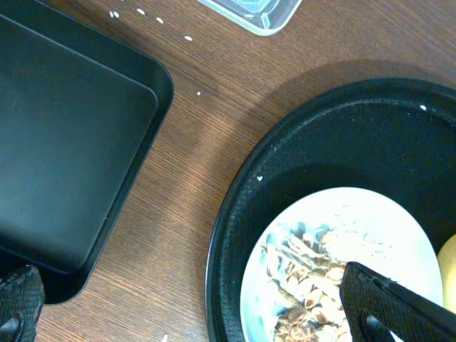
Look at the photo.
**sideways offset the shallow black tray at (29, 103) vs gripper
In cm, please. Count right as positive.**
-13.2

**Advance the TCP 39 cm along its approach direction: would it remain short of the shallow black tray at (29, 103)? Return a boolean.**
False

